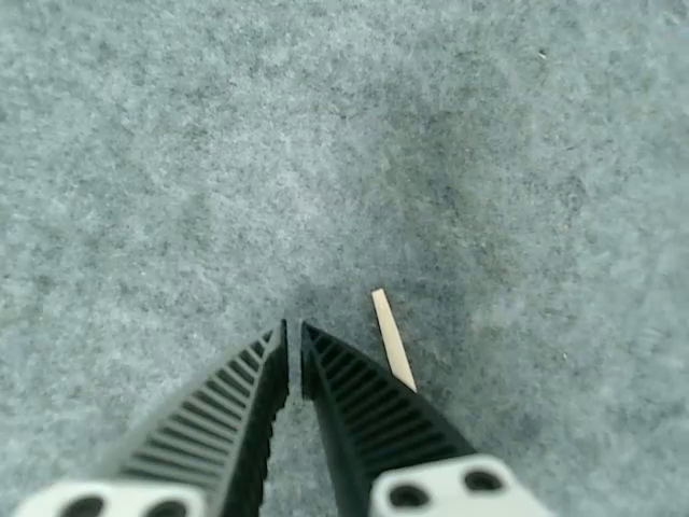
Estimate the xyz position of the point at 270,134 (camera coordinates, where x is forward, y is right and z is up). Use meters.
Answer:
(0.178, -0.022, 0.043)

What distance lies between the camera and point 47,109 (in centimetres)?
17.8

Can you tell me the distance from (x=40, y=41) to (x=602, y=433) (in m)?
0.249

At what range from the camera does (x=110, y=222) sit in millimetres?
176

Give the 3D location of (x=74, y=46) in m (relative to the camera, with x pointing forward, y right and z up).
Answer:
(0.179, -0.094, 0.074)

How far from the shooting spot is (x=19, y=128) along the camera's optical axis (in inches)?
7.01

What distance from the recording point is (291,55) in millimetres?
179

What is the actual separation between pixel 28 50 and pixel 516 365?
21.2 cm

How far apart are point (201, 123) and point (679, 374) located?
0.197 metres

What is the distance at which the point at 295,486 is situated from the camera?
163 mm

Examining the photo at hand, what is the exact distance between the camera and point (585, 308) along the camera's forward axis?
0.180 meters

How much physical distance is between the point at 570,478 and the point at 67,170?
0.697ft

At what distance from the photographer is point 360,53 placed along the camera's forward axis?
7.09 inches

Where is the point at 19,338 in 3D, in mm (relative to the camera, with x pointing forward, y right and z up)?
(174, -111, -31)

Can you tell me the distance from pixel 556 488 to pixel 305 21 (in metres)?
0.192

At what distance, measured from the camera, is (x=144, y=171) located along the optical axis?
176 millimetres

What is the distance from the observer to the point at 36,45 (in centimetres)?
17.9

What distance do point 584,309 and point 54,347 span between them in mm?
191
